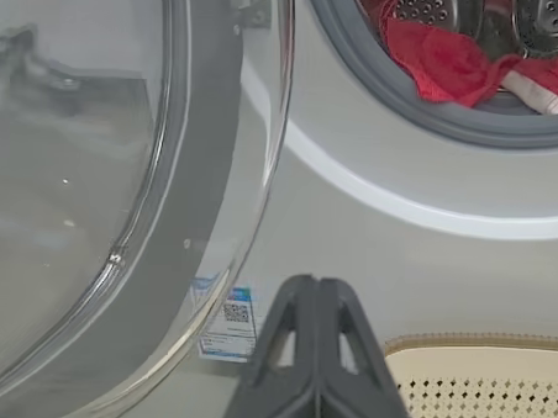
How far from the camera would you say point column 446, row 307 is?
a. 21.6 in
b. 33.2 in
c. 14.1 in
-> a.
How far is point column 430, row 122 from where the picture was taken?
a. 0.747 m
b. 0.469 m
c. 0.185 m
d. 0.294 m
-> b.
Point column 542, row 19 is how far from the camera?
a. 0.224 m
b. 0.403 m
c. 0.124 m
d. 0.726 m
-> d.
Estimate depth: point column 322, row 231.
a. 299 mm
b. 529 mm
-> b.
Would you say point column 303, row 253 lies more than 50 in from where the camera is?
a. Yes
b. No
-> b.
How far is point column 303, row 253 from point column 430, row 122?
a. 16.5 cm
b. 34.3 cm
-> a.
